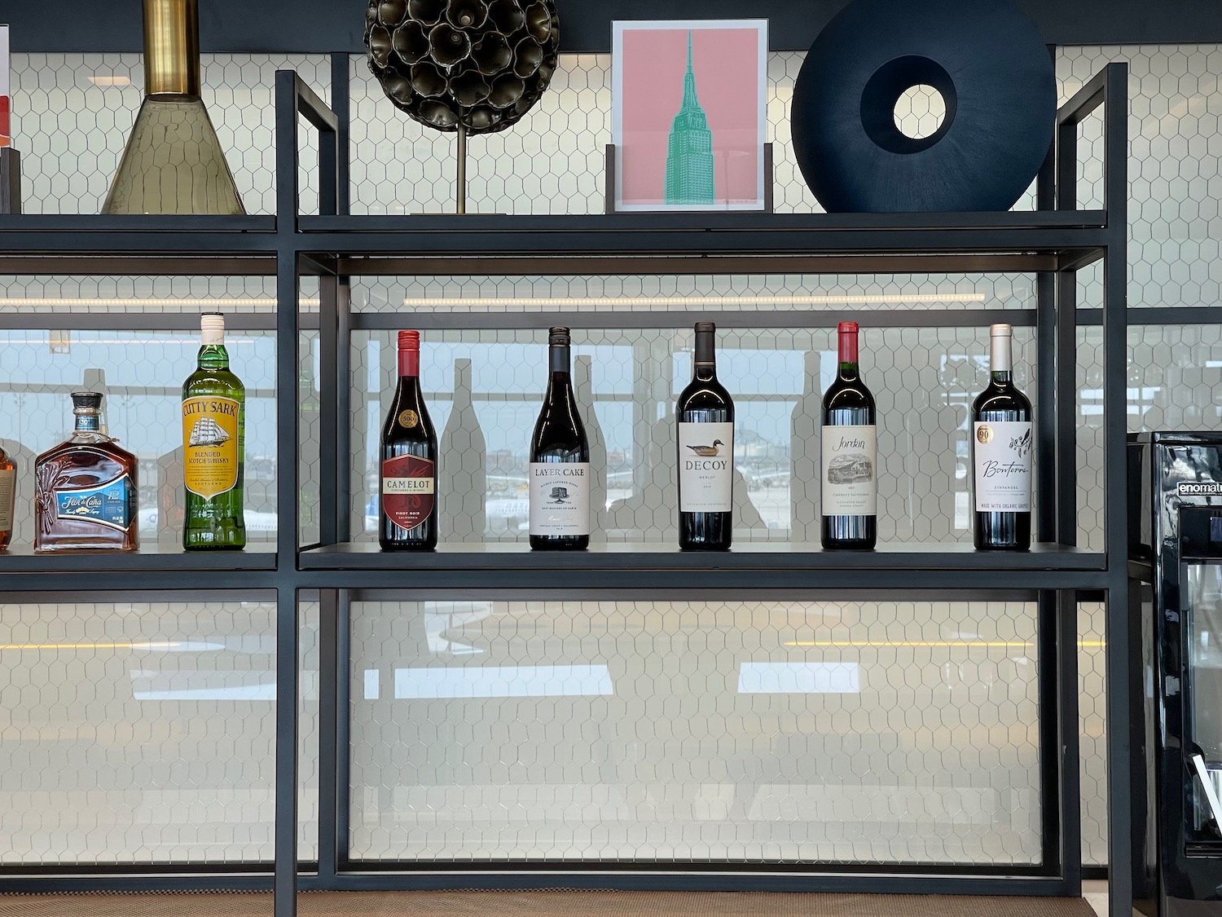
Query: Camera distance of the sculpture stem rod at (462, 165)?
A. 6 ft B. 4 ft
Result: A
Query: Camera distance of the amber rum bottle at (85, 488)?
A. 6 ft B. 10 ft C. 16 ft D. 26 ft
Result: A
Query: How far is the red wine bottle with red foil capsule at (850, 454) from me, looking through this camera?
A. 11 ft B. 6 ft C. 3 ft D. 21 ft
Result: B
